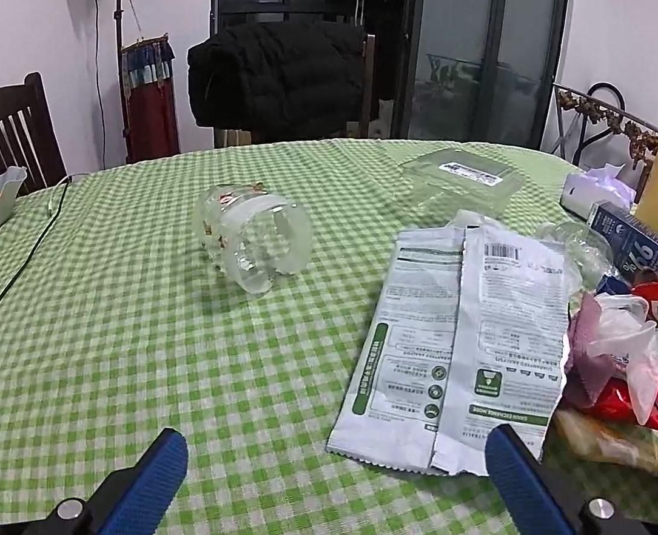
- what is distance of the spot at (x=54, y=381) to the camera
Roughly is fine.
- 7 inches
- Please compare the spot at (x=325, y=221) and the spot at (x=301, y=246) and say which is nearer to the camera.
- the spot at (x=301, y=246)
- How far from the camera would you say the spot at (x=450, y=333) is? Roughly is fine.
- 8 inches
- Estimate the camera's range to the spot at (x=546, y=156). Roughly is fine.
- 30 inches
- For the spot at (x=307, y=330) and the spot at (x=320, y=451), which is farther from the camera?
- the spot at (x=307, y=330)
- The spot at (x=320, y=451) to the spot at (x=325, y=221), how far? Roughly is fine.
- 9 inches
